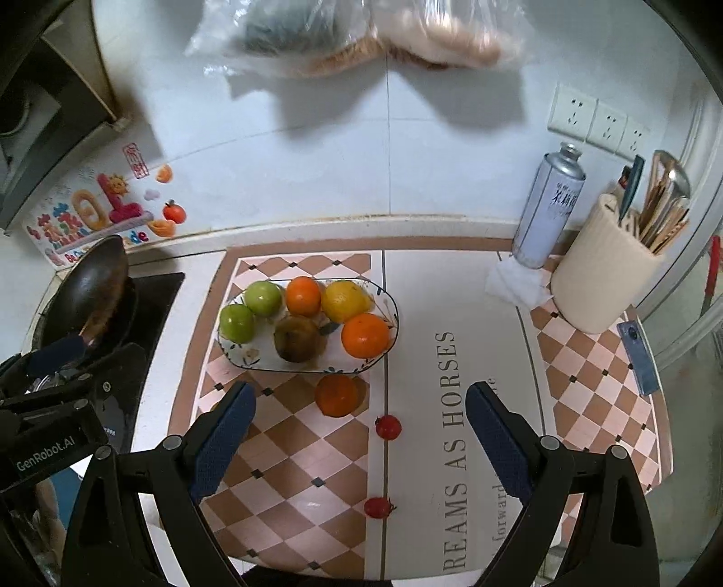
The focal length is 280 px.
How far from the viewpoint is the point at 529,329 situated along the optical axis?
1.279 feet

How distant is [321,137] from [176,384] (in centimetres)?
45.8

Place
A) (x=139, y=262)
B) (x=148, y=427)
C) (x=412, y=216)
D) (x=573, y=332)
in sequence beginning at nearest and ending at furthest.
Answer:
(x=148, y=427), (x=573, y=332), (x=412, y=216), (x=139, y=262)

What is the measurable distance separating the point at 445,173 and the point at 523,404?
0.38 meters

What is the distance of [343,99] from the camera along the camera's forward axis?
314mm

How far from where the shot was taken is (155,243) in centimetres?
53.4

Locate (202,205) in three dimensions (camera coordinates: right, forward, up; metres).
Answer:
(-0.310, 0.465, 0.200)

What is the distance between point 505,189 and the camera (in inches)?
16.69

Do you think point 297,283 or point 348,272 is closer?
point 297,283

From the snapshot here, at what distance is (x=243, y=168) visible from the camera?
407 millimetres

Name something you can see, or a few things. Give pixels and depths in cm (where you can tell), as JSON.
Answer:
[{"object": "white cloth", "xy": [515, 282], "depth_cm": 42.6}, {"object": "spray can", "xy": [549, 208], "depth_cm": 35.2}, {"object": "oval floral plate", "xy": [253, 359], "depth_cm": 38.4}, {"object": "cream utensil holder", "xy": [601, 280]}]

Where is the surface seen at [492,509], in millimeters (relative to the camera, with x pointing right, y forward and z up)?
(167, 252, -255)

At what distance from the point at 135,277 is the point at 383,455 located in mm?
697

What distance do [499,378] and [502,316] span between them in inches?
4.20

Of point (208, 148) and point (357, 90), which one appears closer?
point (357, 90)

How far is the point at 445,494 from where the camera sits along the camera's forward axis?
274 millimetres

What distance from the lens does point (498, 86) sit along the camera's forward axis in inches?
10.60

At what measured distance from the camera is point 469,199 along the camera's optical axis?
45.4 centimetres
